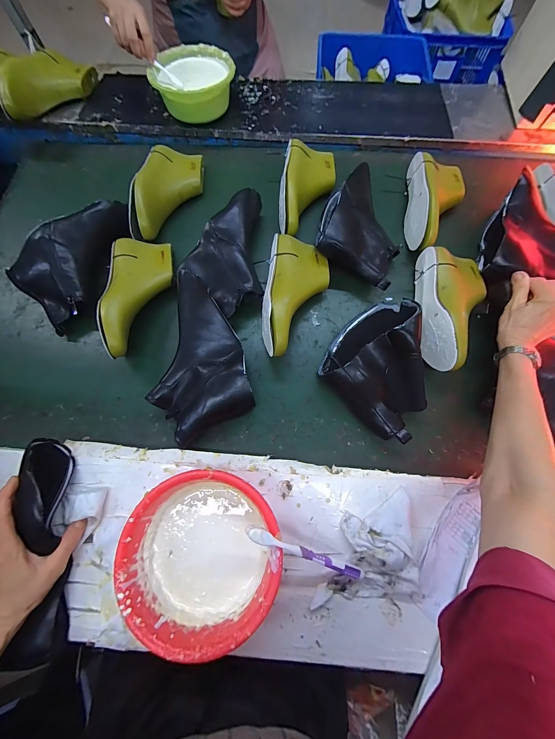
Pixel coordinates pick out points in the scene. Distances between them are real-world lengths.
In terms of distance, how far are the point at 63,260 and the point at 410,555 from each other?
2.402ft

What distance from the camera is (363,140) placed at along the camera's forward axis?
2.105ft

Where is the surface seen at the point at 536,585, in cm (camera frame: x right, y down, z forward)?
(20.1, 16.7, 20.7)

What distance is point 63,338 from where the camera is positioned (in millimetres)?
516

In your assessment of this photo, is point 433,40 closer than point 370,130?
No

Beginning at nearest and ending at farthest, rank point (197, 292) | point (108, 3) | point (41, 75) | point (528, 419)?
point (528, 419)
point (197, 292)
point (108, 3)
point (41, 75)

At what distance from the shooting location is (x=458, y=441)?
0.456m

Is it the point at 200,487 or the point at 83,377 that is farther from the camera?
the point at 83,377

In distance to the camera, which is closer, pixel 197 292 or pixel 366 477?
pixel 366 477

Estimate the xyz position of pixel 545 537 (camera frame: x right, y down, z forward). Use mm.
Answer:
(251, 158, 250)

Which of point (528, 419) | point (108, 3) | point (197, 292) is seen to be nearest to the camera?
point (528, 419)

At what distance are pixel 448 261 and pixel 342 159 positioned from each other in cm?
36.3

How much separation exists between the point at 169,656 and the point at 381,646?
10.52 inches

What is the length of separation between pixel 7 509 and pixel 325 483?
41.9 cm

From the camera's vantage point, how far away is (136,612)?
308 millimetres

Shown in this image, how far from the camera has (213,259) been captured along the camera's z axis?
505 millimetres

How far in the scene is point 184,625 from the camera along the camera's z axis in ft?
1.059

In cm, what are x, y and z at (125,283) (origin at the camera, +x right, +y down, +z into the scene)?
(-27.2, -15.3, 47.8)

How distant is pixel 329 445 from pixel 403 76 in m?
1.467

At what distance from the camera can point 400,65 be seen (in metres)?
1.057

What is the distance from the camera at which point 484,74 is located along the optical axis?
3.632ft

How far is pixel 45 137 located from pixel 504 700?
1.193 m

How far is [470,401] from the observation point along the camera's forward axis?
475 millimetres
